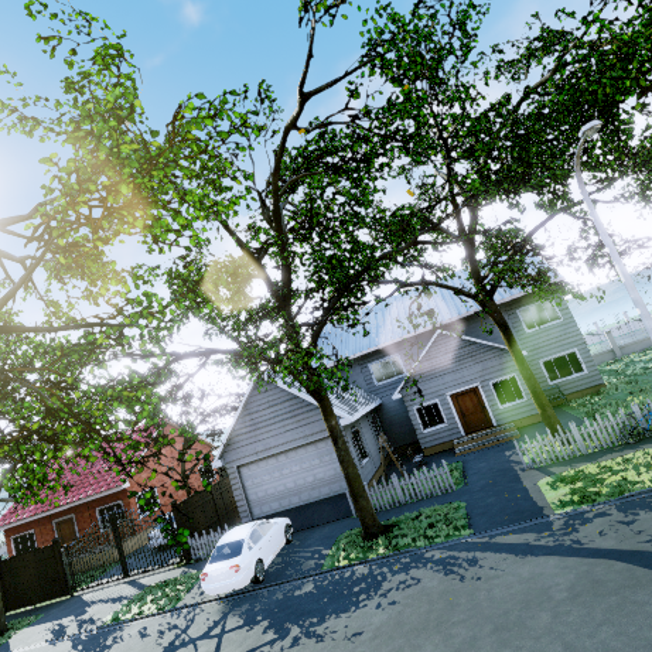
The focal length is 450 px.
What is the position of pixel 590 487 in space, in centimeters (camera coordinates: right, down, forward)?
(730, 443, 1298)

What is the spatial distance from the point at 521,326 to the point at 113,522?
75.3ft

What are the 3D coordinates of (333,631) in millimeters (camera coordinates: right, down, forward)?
(135, 6618, 10196)

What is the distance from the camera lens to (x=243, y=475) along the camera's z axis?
2124 cm

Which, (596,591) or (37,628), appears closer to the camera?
(596,591)

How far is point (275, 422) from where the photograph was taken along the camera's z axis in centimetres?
2084

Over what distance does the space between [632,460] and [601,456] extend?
1.37 meters

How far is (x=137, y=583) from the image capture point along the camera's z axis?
1938 centimetres

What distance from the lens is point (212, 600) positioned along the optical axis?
48.2ft

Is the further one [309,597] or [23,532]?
[23,532]

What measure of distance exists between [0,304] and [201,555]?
16.1 metres

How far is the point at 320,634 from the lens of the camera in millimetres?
10265

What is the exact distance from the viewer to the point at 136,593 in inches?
711

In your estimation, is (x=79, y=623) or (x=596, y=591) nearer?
(x=596, y=591)

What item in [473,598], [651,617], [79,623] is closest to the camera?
[651,617]

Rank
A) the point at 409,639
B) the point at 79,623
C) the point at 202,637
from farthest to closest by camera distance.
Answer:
the point at 79,623 > the point at 202,637 > the point at 409,639

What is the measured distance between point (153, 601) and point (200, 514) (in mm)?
5062

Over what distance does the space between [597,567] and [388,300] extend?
24207mm

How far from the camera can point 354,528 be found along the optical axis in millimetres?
16555

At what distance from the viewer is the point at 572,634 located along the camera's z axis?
757 cm

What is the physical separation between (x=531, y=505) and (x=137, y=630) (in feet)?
41.0

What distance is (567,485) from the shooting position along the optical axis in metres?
13.4

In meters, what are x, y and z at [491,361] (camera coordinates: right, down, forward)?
(8.31, 1.73, 23.19)
